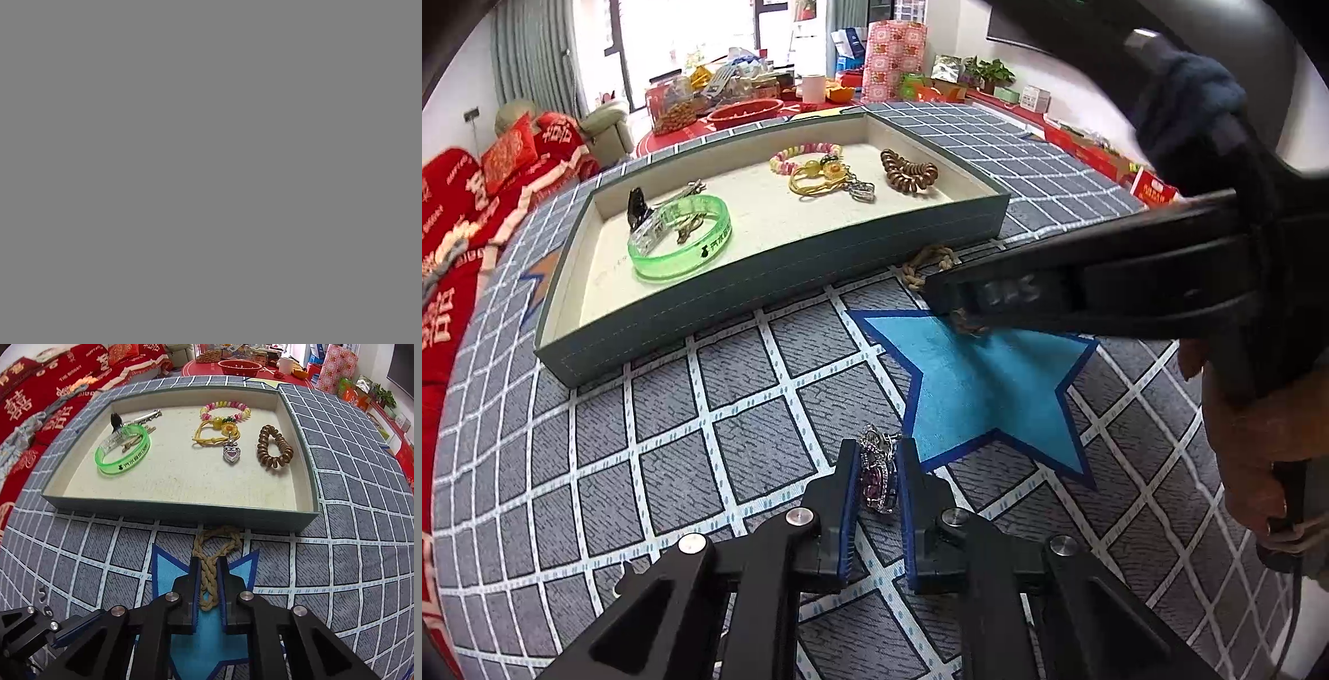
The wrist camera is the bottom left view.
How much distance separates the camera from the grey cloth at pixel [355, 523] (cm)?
13.4
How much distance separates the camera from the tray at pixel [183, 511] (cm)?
12.7
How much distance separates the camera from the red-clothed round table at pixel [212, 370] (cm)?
66.4
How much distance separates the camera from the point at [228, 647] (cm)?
9.9
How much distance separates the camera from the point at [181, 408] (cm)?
23.9
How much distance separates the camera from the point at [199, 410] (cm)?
23.2
